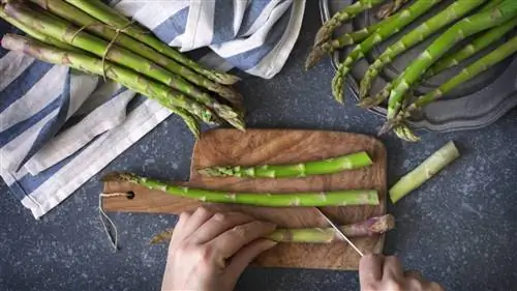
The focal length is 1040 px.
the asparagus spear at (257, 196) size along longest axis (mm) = 236
